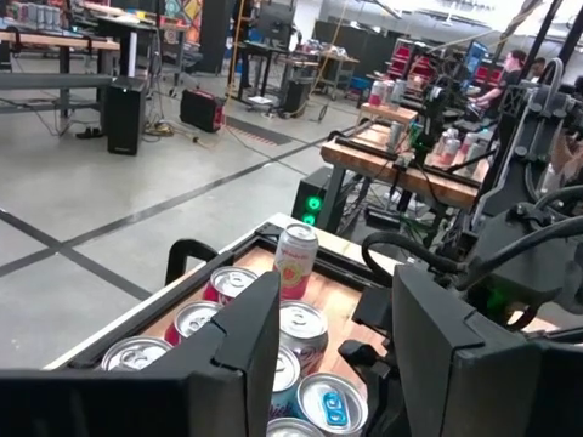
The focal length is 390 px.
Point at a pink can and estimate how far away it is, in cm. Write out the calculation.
Position in the image: (295, 260)
Edge pixels: (275, 256), (313, 266)
Size in pixels = sqrt((313 - 275)^2 + (266 - 256)^2) = 39 px
Physical size: about 6.4 cm
Depth = focal length * physical size / size in pixels = 390 * 6.4 / 39 = 64.0 cm
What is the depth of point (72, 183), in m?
2.825
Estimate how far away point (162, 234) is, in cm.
246.6
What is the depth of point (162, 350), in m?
0.302
